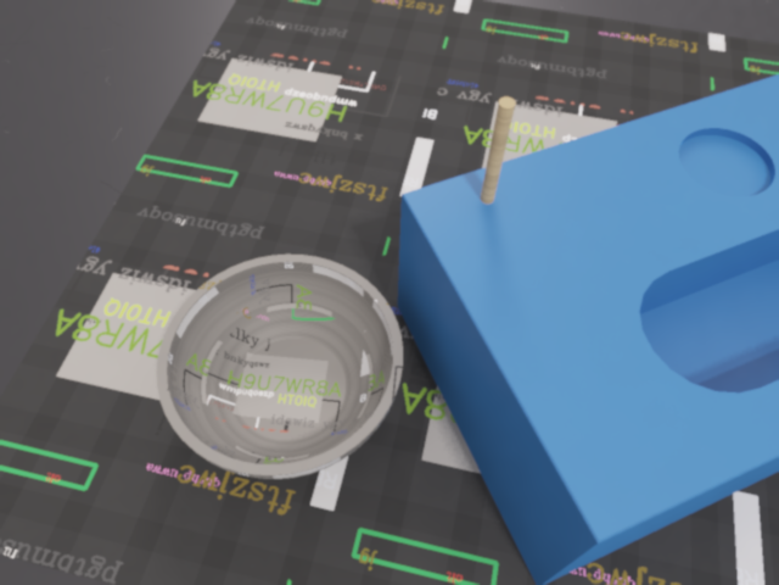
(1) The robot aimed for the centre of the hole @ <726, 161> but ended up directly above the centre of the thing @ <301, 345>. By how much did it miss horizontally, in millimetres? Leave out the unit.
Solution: 178
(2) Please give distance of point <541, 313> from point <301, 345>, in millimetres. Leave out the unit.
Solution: 118
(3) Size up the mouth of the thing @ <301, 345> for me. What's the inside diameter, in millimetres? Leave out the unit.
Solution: 86
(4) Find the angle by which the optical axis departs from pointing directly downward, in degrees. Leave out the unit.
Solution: 32
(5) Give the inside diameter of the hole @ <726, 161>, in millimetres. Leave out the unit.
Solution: 35
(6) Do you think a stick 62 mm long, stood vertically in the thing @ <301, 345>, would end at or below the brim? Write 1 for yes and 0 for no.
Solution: 0
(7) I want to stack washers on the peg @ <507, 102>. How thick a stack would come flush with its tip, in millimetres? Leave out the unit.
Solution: 44
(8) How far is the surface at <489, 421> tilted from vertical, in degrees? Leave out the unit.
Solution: 0
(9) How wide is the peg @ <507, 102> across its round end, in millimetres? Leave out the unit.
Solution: 5
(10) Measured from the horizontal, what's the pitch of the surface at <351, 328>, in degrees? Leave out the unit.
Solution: 49
